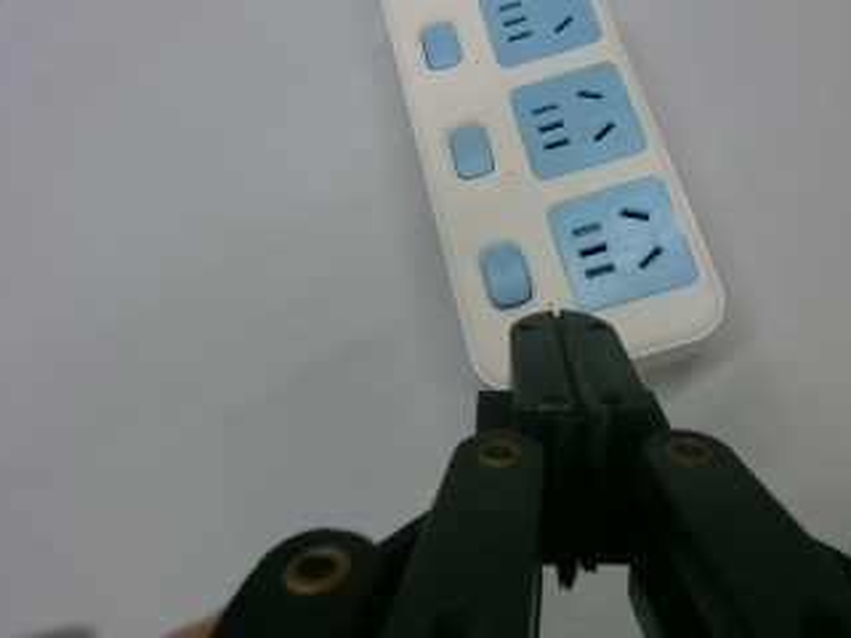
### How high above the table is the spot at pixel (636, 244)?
1.2 inches

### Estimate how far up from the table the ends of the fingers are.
2.7 inches

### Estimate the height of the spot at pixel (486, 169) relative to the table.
1.2 inches

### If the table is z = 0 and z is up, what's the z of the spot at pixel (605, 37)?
1.2 inches

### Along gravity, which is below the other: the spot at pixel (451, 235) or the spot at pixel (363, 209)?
The spot at pixel (363, 209)

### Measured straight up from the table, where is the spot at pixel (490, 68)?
1.2 inches

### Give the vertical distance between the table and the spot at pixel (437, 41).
1.2 inches

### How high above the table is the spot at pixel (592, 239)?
1.2 inches

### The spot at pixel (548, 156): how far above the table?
1.2 inches

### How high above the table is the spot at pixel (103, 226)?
0.0 inches

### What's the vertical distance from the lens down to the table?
7.1 inches

